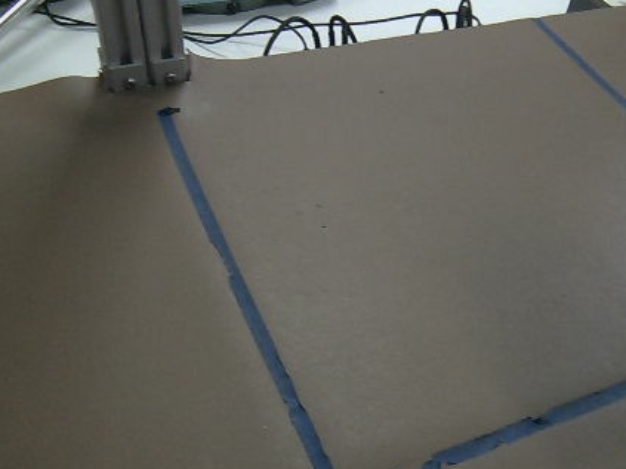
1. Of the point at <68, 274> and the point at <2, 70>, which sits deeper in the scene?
The point at <2, 70>
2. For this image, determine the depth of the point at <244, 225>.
484 mm
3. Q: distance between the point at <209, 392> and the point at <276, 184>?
183 mm
